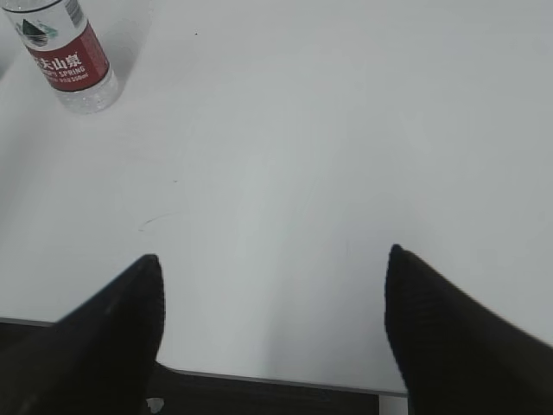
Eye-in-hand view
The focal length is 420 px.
What's the camera depth reading for point (92, 124)? Approximately 456 millimetres
How far off is the bottle at (65, 56) from whoever took this picture? Approximately 402 millimetres
Calculate the distance from point (137, 40) to the bottle at (65, 56). Approximately 148 millimetres
Could you check which is nearer to the camera, point (444, 207) or point (181, 22)? Point (444, 207)
Tell me the distance between the camera and point (107, 270). Approximately 359 millimetres
What's nearer the camera in this picture, point (221, 52) or point (178, 287)? Point (178, 287)
